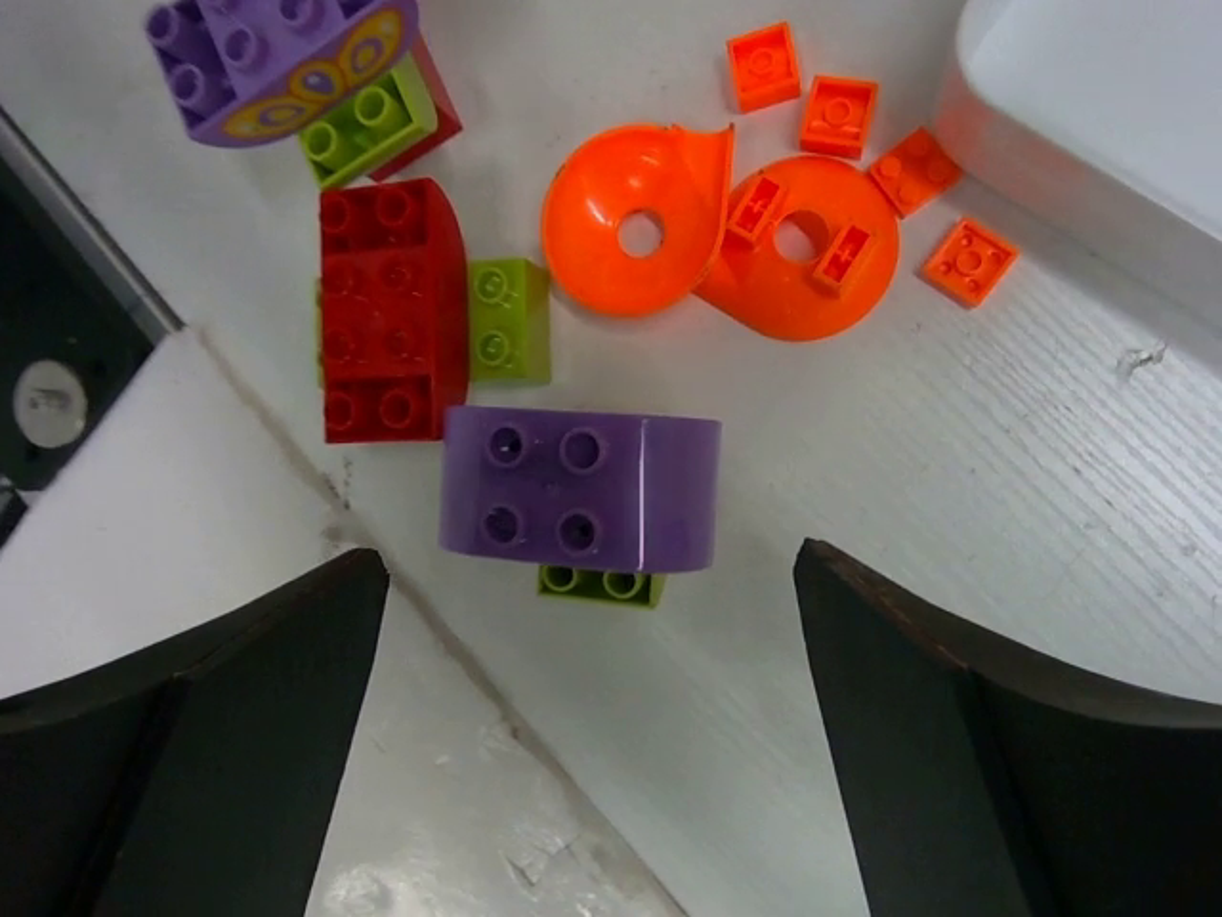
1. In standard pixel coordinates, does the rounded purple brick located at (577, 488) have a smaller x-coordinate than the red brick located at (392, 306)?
no
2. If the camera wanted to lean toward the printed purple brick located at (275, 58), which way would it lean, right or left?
left
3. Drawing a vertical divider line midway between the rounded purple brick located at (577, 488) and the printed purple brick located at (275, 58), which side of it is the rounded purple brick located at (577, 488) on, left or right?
right
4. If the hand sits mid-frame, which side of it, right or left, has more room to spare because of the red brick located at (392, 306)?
right
